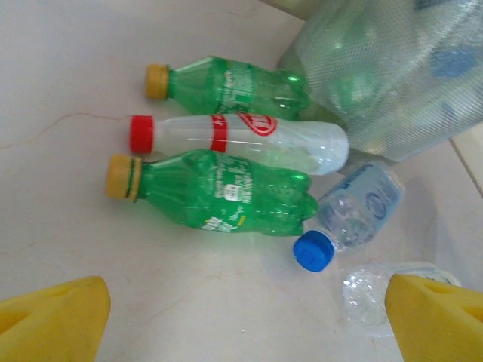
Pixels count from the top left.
1. Of the green bottle at (x=205, y=188) and the red cap at (x=141, y=137), which is smaller once you account for perspective?
red cap
2. With the green bottle at (x=205, y=188) as the goal, is the required motion of the white bottle at (x=311, y=147) to the left or to the right in the image?
left
3. Relative to the white bottle at (x=311, y=147), how far left/right, up/down and forward/back is the red cap at (x=141, y=137), using the camera's directions? Report lengths in centimetres.
14.2 left, 0.2 up, 4.8 back
